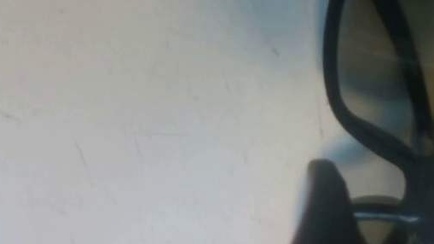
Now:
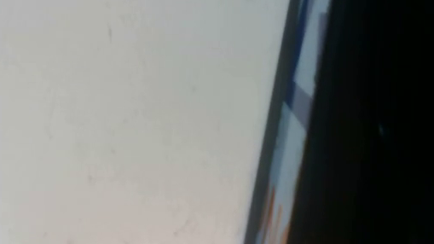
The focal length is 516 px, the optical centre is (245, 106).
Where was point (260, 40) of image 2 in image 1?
out of view
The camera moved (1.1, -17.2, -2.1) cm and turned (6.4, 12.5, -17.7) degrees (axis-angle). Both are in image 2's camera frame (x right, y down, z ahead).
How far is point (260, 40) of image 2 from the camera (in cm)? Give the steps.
In image 1: out of view, so can't triangulate
Estimated depth ≈ 14.8 cm
